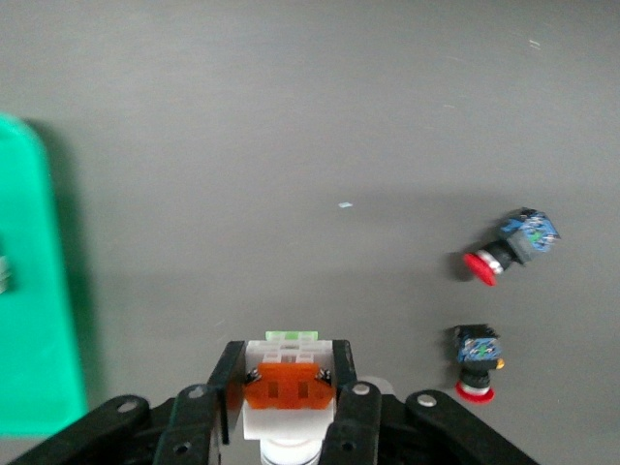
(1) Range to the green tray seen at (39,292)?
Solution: Estimated at 38.0cm.
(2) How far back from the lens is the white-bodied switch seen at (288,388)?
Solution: The camera is 14.4cm from the white-bodied switch seen at (288,388).
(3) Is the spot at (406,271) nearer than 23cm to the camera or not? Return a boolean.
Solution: false
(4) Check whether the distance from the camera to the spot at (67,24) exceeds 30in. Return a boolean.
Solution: false
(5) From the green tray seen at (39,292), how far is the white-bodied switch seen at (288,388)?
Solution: Roughly 35.8cm.
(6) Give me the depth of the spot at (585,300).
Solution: 38.7cm from the camera.
